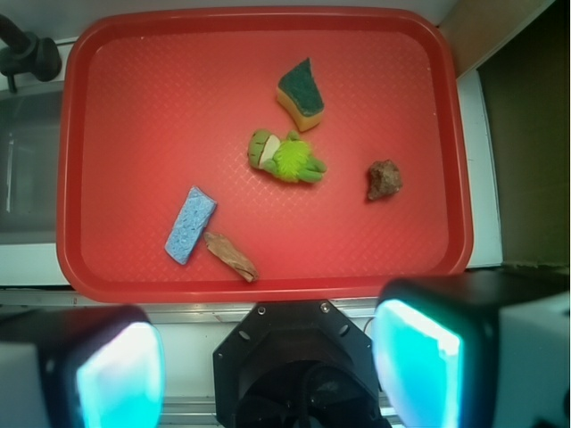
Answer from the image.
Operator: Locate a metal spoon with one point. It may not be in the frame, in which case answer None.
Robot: None
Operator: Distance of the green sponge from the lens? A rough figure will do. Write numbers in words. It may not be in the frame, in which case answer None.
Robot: twenty-eight centimetres
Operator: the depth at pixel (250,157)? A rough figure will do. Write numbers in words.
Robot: twenty-nine centimetres
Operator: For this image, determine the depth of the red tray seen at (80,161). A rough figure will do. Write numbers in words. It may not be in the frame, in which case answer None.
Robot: thirty centimetres
